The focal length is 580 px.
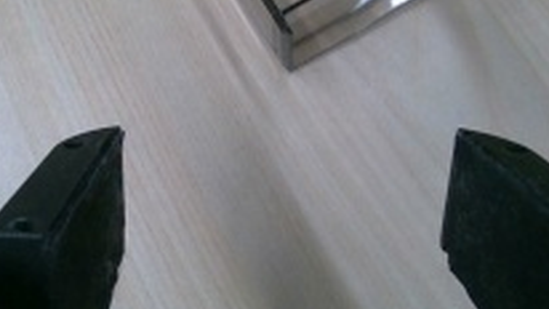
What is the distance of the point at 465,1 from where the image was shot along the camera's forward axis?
180 mm

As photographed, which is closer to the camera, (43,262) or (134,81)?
(43,262)

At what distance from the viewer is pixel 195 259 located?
16.3 cm

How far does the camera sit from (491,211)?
89 millimetres

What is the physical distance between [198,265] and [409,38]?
91 millimetres

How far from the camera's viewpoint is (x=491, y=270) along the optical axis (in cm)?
9.0

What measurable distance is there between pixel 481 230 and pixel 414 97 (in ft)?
0.282

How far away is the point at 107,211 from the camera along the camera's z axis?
8.8 cm

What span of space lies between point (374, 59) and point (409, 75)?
0.011 metres

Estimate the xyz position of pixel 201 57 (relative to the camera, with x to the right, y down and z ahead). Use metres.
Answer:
(-0.022, -0.030, 0.174)

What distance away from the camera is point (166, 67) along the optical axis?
0.566 ft

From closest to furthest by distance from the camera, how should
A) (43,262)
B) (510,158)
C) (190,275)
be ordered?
(43,262), (510,158), (190,275)

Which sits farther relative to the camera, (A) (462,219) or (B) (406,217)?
(B) (406,217)

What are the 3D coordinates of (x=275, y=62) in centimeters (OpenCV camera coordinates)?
(0.0, -2.8, 17.4)

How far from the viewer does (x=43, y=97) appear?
0.169 meters

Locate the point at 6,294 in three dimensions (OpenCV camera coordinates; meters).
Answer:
(-0.032, 0.016, 0.067)

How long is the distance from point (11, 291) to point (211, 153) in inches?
4.09

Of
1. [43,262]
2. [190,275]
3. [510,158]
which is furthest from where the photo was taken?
[190,275]

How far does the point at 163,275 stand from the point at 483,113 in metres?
0.103

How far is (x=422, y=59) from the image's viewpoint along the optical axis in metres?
0.176

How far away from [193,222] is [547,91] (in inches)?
4.35

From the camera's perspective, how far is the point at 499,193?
87 mm

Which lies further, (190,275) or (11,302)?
(190,275)
